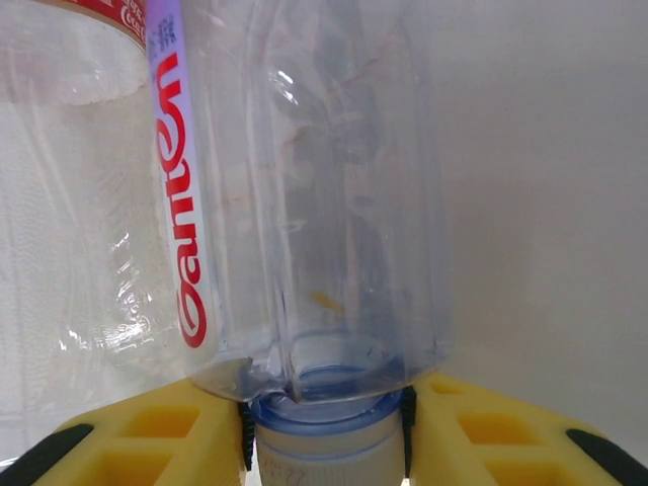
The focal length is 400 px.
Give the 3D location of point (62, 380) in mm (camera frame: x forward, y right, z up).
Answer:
(148, -98, -52)

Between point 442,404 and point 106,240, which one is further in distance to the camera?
point 106,240

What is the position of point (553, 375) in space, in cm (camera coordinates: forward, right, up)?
(9.5, 5.6, -3.2)

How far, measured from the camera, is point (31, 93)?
0.146 metres

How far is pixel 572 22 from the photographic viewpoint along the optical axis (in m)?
0.090

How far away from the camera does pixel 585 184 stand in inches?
3.58

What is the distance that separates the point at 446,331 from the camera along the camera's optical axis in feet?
0.324

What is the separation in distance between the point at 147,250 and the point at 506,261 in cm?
10.9

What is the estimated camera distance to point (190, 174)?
6.6 centimetres

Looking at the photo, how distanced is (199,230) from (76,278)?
10.4 cm

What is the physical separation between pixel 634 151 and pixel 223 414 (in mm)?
102

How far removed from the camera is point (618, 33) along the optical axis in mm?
87

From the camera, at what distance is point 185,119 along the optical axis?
0.213ft

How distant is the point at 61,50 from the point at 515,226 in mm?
161

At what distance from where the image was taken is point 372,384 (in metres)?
0.070

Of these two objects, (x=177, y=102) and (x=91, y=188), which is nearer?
(x=177, y=102)

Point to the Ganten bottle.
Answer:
(305, 203)

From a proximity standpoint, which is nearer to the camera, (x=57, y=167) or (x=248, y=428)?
(x=248, y=428)
